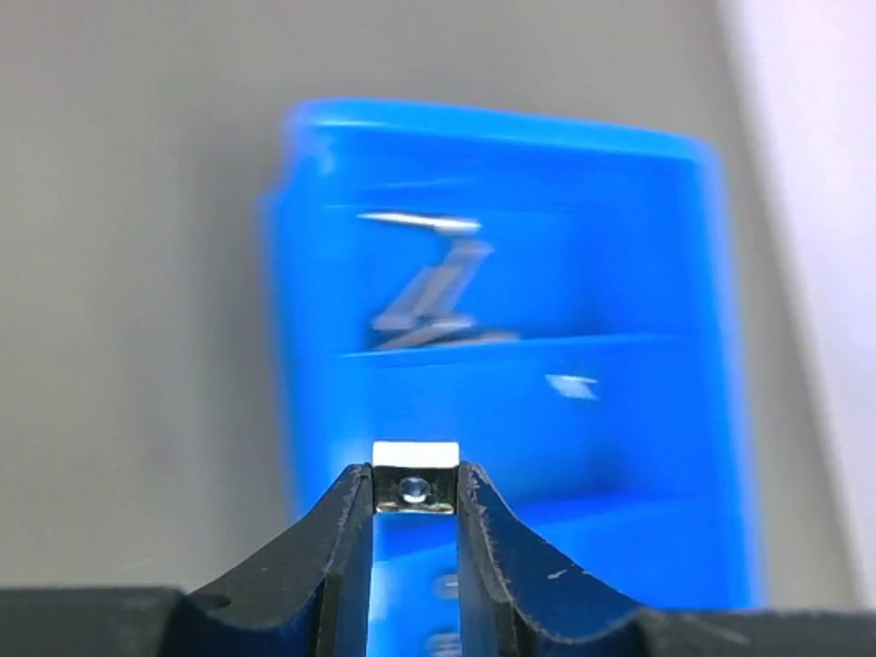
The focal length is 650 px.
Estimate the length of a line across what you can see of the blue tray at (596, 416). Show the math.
Actual size: about 20.8 cm
Edge pixels: (285, 375), (733, 336)
Size in pixels = sqrt((733 - 285)^2 + (375 - 336)^2) = 450 px
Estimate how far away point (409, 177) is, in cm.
29.2
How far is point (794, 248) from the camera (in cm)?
46.6
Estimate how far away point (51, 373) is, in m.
0.264
